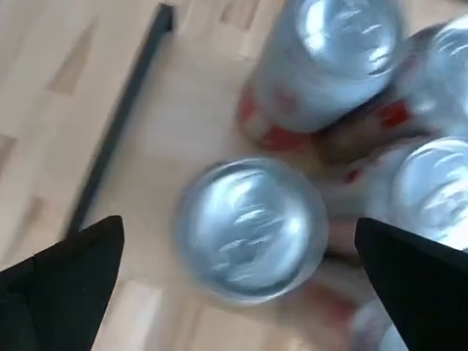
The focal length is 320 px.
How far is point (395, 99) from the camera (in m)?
0.165
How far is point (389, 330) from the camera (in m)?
0.128
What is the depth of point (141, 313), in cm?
36.3
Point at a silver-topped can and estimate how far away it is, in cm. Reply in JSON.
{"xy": [252, 224], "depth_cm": 12.6}
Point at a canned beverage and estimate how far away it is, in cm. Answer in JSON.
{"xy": [454, 96], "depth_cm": 14.6}
